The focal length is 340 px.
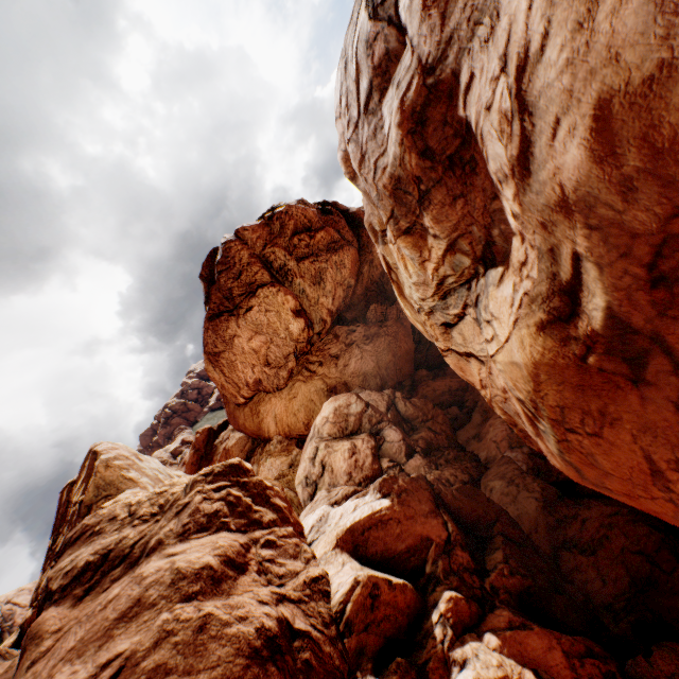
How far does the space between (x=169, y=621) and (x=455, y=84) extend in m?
17.8

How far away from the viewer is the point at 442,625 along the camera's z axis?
12609mm

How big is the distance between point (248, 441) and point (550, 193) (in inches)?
1610

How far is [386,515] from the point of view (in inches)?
619

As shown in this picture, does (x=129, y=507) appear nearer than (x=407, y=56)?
No

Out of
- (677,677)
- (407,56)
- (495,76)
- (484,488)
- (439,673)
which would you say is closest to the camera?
(495,76)

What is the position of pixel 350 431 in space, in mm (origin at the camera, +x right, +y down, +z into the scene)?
(979, 8063, 29828)

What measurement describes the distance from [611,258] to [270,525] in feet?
57.7

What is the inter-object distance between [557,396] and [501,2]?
793 cm

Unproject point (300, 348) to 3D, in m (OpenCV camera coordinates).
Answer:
(-3.95, 0.92, 34.59)

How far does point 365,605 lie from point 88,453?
101 feet

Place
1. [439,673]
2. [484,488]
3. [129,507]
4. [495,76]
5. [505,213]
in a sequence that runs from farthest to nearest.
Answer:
[484,488], [129,507], [439,673], [505,213], [495,76]

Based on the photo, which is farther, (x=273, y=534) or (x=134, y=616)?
(x=273, y=534)

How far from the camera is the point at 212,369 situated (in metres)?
35.8

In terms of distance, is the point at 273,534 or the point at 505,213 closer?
the point at 505,213

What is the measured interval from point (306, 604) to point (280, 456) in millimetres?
22014

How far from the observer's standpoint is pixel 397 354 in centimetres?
3928

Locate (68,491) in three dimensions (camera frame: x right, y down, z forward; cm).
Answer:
(-2577, 1448, 3228)

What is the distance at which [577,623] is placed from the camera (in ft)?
48.2

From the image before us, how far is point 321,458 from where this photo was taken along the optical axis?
2772cm

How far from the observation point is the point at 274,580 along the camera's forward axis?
46.7ft

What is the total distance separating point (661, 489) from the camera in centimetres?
686

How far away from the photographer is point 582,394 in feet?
24.3
